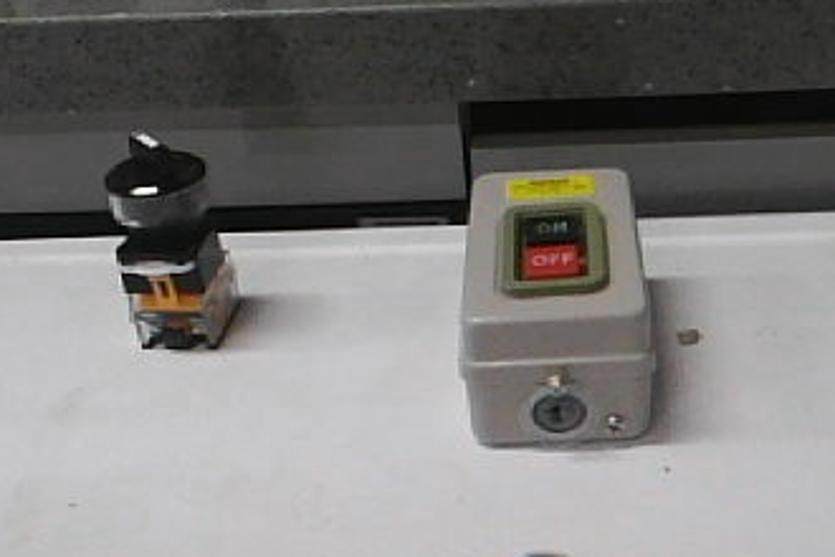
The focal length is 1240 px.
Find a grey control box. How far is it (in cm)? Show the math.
Position in the image: (555, 353)
Edges: (462, 310), (649, 305)
Apparent size = √((649 − 462)² + (310 − 305)²) = 187 px
True size ≈ 5.6 cm
Distance = focal length × true size / apparent size = 1240 × 5.6 / 187 = 37.1 cm
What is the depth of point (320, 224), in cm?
53.4
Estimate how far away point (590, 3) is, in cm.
46.2
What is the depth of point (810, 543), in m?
0.35
